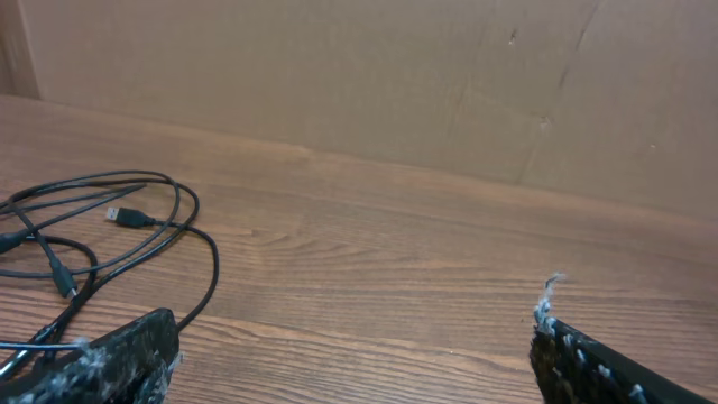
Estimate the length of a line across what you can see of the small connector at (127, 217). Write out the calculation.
Actual span ~ 4.8 cm
Endpoints: (106, 214), (155, 222)
Span in the image = sqrt((155 - 106)**2 + (222 - 214)**2) = 50 px
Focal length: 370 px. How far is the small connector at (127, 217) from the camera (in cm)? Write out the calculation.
Depth = focal length * actual span / span in the image = 370 * 4.8 / 50 = 35.5 cm
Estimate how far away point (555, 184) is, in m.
0.643
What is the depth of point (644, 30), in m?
0.526
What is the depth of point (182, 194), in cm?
43.1
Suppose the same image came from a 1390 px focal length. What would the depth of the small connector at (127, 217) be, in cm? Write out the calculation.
Depth = focal length * actual span / span in the image = 1390 * 4.8 / 50 = 133.4 cm
